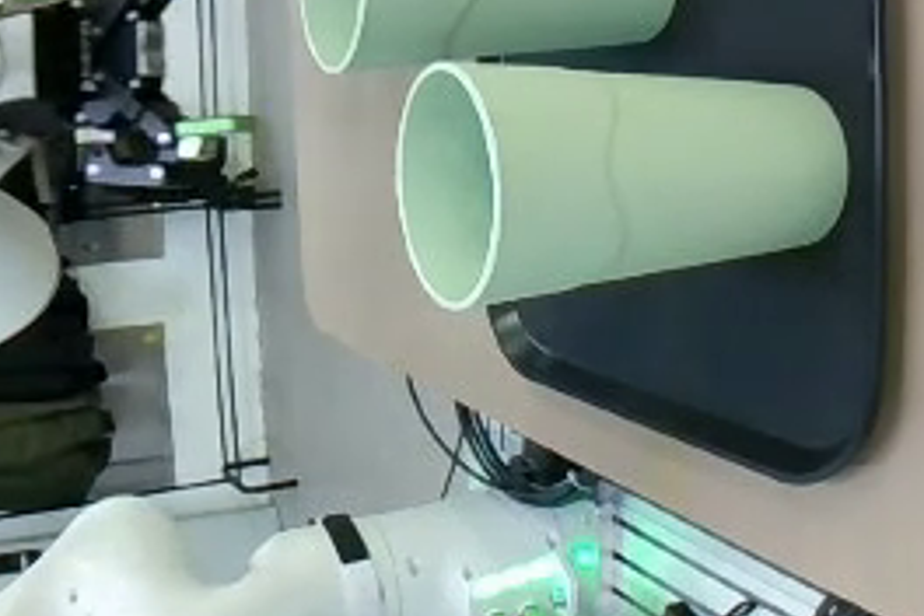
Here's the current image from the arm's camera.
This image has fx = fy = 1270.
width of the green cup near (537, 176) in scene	2.8 in
